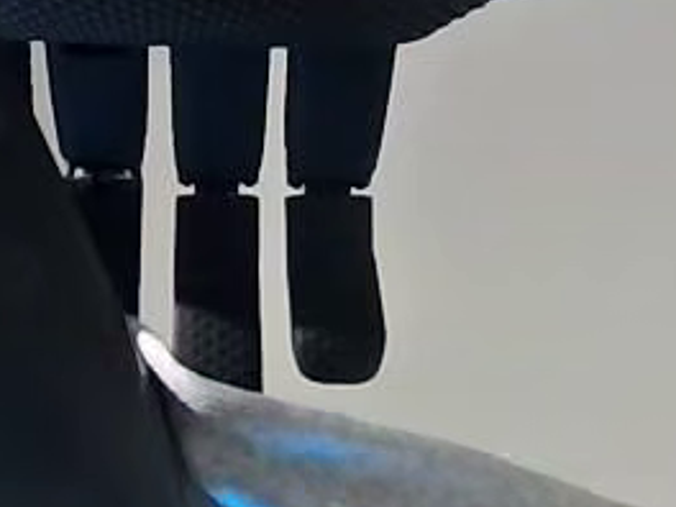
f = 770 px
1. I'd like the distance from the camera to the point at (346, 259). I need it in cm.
14.8 cm.
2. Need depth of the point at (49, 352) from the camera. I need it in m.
0.064 m.
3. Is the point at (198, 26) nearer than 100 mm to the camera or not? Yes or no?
Yes.
